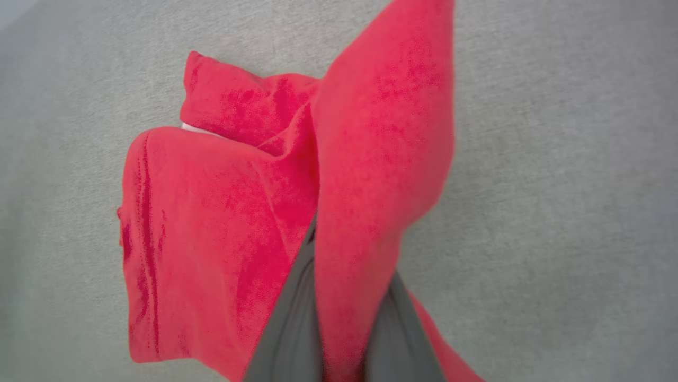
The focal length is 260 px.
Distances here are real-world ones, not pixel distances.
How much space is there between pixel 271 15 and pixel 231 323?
0.698 feet

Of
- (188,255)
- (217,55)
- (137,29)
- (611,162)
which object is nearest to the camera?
(611,162)

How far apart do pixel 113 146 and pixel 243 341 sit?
0.639ft

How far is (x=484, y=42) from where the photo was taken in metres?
0.151

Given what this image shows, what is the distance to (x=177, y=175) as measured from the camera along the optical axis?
0.169 m

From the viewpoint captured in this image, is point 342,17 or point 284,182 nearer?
point 284,182

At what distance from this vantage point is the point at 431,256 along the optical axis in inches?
5.93

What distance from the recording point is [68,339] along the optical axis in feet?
0.735

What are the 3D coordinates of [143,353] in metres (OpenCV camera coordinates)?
(-0.153, 0.129, 0.195)

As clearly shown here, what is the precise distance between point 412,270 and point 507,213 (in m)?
0.062

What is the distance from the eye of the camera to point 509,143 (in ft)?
0.471

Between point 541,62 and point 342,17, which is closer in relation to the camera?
point 541,62

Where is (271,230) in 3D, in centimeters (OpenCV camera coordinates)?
(-3.9, 2.5, 15.3)

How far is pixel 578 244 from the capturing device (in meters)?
0.134

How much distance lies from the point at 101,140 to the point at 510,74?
12.45 inches

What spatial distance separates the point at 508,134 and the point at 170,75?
0.810 feet

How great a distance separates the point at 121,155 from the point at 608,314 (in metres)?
0.347

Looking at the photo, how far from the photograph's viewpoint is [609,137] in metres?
0.133

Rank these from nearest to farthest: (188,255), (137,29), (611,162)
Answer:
(611,162) < (188,255) < (137,29)

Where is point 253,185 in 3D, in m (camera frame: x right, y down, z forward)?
(-0.050, -0.002, 0.153)

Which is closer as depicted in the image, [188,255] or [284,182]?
[284,182]

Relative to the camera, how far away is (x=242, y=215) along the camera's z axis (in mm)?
156

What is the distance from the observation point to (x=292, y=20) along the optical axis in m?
0.184
